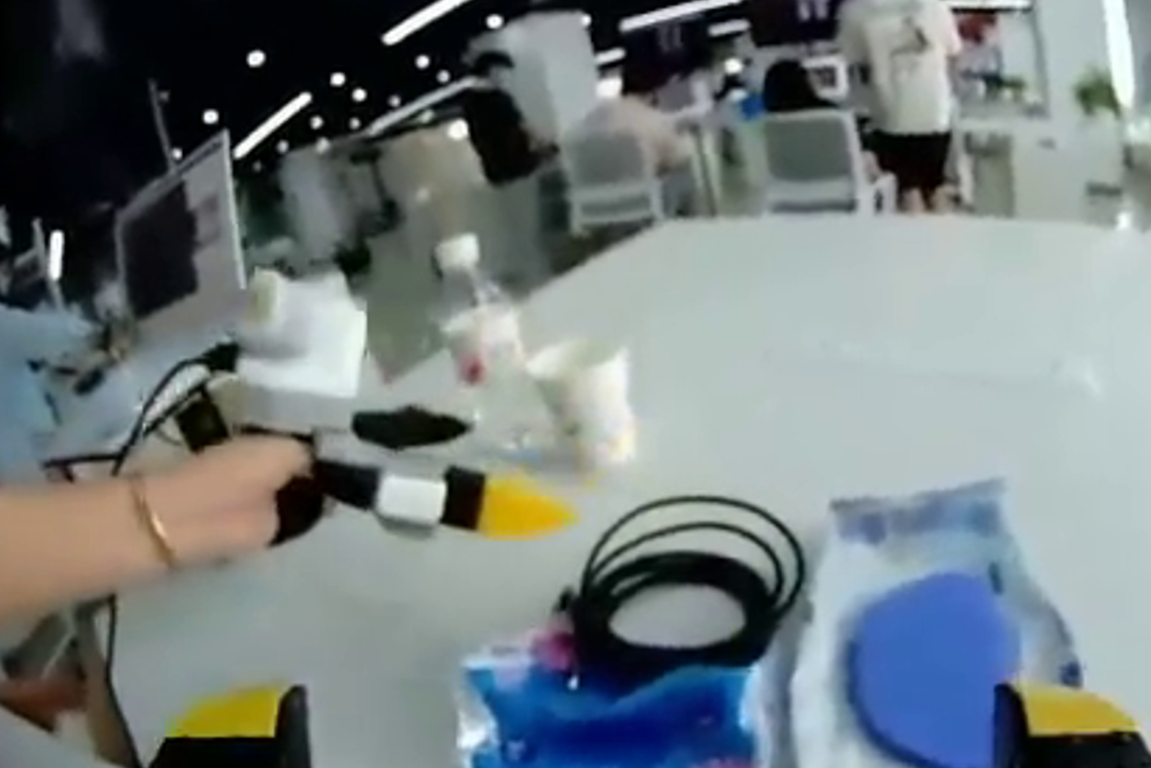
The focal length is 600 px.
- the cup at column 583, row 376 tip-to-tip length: 3.8 inches
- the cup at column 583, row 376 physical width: 2.2 inches
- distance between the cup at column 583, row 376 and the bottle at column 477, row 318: 4.1 inches
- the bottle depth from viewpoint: 16.8 inches
